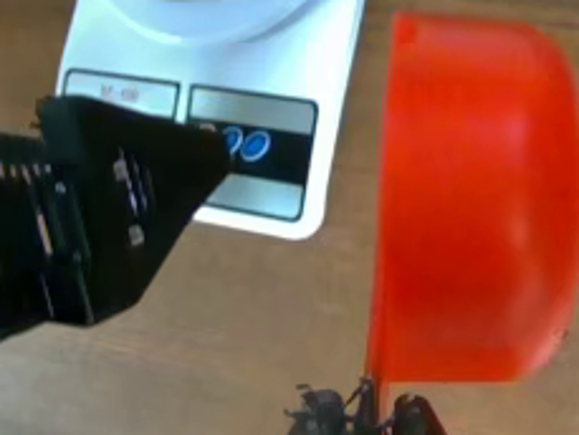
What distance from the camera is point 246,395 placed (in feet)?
1.283

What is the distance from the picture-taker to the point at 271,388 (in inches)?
15.21

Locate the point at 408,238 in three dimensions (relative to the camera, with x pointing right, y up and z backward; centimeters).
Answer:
(1.4, -0.2, -9.4)

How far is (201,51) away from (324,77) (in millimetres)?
66

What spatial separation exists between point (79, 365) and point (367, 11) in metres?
0.225

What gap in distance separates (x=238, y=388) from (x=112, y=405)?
2.69 inches

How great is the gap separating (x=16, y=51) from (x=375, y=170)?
0.729ft

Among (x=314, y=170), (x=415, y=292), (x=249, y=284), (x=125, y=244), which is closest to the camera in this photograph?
(x=415, y=292)

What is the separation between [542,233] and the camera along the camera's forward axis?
93mm

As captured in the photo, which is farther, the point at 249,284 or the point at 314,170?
the point at 249,284

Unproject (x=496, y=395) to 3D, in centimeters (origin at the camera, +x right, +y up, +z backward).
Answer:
(8.8, -7.4, -34.5)

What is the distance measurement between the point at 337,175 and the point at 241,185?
0.045m

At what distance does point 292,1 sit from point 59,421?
0.236 metres

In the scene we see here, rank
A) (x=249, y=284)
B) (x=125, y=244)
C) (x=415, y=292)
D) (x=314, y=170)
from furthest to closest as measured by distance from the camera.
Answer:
(x=249, y=284) > (x=314, y=170) > (x=125, y=244) > (x=415, y=292)

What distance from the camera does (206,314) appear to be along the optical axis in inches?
15.92

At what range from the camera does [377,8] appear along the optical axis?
386 millimetres

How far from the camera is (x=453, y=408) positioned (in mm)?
351

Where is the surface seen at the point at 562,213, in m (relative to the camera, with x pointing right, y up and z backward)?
(0.032, 0.000, -0.094)

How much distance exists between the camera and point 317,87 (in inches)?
14.57

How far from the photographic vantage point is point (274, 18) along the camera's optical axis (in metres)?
0.369

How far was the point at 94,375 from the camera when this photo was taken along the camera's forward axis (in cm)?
42.6

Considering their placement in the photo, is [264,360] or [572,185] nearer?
[572,185]
